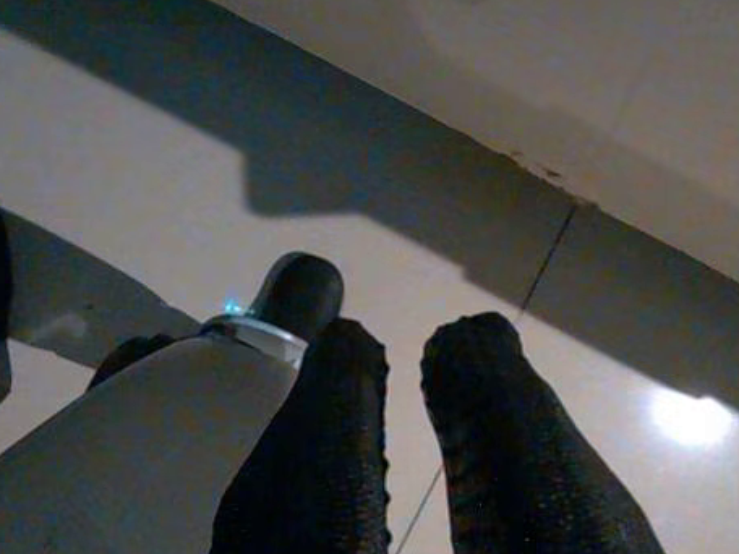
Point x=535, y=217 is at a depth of 59.9 centimeters.
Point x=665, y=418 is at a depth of 61.6 centimeters.
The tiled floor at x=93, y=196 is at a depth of 59.3 centimeters.
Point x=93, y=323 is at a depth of 59.9 centimeters.
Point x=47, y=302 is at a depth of 59.7 centimeters.
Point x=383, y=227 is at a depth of 60.1 centimeters.
